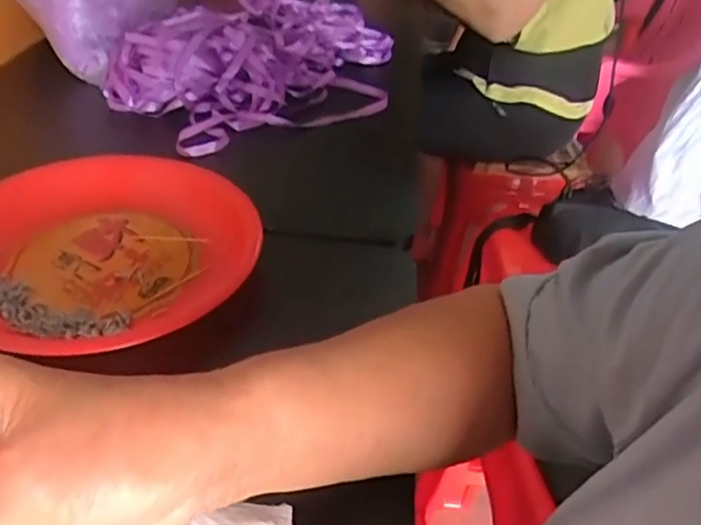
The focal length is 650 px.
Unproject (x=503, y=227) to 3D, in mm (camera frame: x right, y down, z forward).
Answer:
(248, -57, 1059)

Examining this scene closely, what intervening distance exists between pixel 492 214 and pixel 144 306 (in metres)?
1.124

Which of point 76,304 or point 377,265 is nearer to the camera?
point 76,304

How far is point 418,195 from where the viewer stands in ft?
4.493

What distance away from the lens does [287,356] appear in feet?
0.899

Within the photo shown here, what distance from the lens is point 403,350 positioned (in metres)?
0.318

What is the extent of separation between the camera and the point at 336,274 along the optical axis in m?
0.554

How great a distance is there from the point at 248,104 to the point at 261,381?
492 millimetres

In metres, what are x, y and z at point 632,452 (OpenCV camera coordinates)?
(0.114, 0.077, 0.266)

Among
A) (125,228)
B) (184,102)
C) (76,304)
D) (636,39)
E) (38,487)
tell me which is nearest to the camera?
(38,487)

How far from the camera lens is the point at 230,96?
2.261 ft

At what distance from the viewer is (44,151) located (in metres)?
0.814

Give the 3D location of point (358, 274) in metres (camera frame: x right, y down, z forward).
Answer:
(0.007, 0.011, 0.550)

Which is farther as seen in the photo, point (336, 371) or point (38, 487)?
point (336, 371)

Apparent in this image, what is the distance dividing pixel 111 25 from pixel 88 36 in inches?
1.11

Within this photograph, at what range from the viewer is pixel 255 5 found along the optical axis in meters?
0.929

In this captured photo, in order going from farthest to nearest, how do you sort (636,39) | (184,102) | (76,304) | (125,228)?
1. (636,39)
2. (184,102)
3. (125,228)
4. (76,304)

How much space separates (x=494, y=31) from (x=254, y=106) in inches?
22.04

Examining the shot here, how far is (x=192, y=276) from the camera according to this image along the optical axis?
18.41 inches

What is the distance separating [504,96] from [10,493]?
116.0 cm

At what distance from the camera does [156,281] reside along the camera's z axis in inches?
18.28

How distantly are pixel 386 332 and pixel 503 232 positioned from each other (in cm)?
76.9
